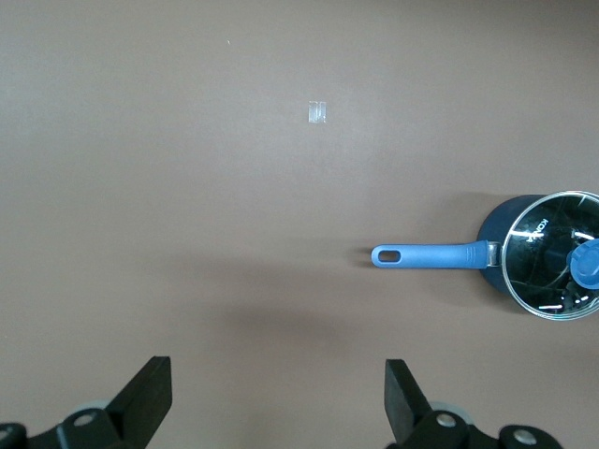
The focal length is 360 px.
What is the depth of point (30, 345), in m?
0.548
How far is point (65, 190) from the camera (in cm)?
52.7
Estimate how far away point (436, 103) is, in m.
0.525
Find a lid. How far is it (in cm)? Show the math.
Position in the image: (549, 259)
Edge pixels: (550, 195), (550, 318)
Apparent span = 318 - 195 = 123 px
Physical span ≈ 16.2 cm
Depth = focal length * physical span / apparent span = 360 * 16.2 / 123 = 47.4 cm
